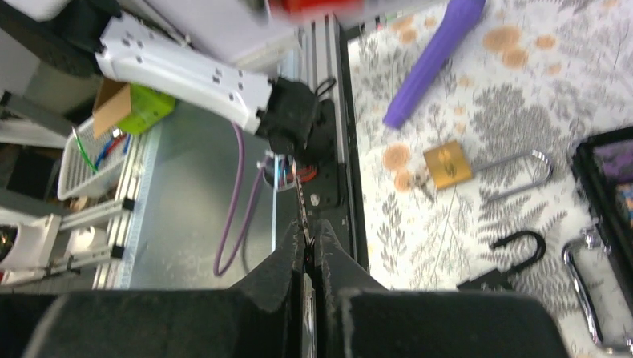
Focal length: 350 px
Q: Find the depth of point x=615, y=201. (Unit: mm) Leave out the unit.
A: 320
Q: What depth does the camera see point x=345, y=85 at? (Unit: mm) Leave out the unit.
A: 611
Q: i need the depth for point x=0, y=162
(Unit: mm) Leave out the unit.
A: 2161
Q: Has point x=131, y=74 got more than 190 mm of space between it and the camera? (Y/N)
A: Y
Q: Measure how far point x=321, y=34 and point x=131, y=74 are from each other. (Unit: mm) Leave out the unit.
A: 402
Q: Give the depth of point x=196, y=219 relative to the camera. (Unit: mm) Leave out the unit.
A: 638
